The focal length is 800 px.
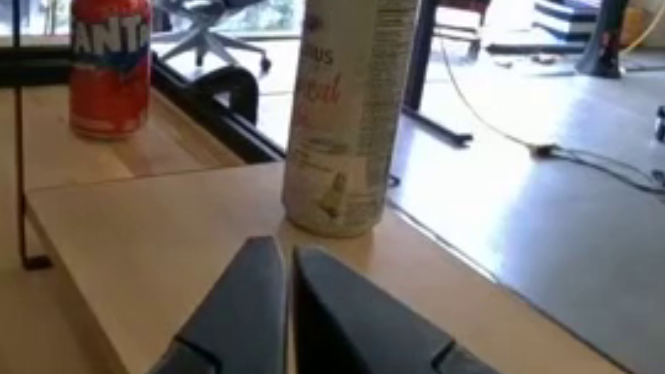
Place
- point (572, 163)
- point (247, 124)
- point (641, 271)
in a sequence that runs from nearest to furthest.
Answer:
point (247, 124)
point (641, 271)
point (572, 163)

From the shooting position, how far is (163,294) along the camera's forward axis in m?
0.36

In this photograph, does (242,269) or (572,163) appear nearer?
(242,269)

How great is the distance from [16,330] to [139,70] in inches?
11.12

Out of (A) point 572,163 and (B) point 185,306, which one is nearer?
(B) point 185,306

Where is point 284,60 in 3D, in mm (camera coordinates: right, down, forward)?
(-254, -648, 4052)

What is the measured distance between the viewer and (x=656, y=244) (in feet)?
8.95

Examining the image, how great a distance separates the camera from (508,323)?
38.4 centimetres

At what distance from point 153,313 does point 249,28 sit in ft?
12.64

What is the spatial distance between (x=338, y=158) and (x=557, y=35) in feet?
16.49

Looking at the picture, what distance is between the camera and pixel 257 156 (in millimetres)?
637

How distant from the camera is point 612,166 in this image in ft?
10.94

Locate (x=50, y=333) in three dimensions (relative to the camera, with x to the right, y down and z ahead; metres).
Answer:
(-0.143, 0.074, 0.394)

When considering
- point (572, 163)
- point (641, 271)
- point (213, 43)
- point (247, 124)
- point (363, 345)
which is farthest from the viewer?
point (213, 43)

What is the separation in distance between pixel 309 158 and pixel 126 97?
257mm

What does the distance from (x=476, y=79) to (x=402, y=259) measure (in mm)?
3919

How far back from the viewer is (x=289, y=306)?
0.09 meters

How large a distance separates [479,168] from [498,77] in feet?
4.42

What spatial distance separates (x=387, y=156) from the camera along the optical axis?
42.1 centimetres

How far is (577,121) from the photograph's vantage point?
3.83 metres

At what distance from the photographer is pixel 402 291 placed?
39.6 cm

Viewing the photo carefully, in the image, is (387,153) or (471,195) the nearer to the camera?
(387,153)

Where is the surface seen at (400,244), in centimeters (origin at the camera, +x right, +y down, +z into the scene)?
(3.5, 3.1, 44.2)
